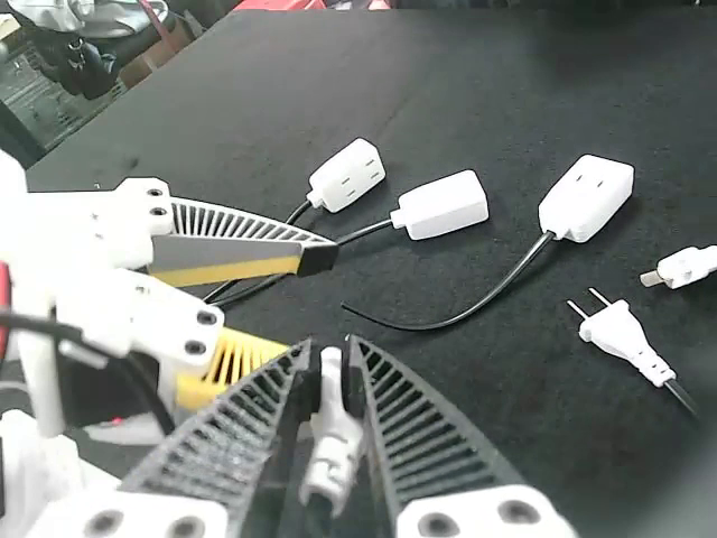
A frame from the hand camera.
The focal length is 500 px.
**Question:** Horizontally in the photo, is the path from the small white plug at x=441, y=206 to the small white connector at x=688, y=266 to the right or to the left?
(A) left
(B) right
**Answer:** (B)

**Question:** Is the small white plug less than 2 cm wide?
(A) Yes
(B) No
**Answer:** (B)

